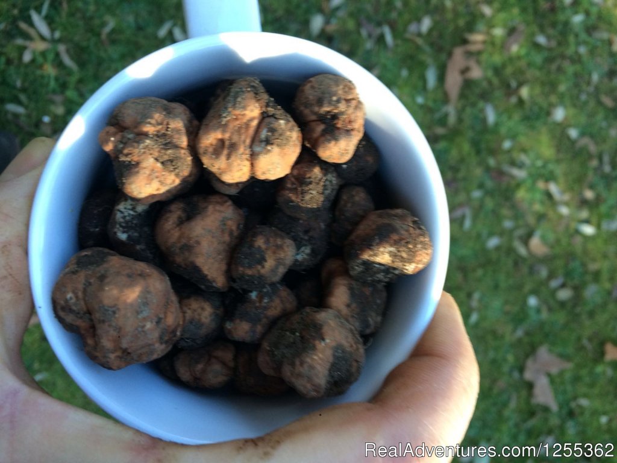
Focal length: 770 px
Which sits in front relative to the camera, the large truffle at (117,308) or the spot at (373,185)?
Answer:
The large truffle at (117,308) is nearer.
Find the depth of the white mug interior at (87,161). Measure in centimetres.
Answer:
About 15.3 centimetres.
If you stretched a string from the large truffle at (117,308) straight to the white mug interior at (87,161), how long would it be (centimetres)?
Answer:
About 3.1 centimetres.
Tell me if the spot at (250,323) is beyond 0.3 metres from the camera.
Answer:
no
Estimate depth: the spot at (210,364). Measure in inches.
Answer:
I'd say 6.3 inches.
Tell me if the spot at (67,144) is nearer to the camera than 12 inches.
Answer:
yes
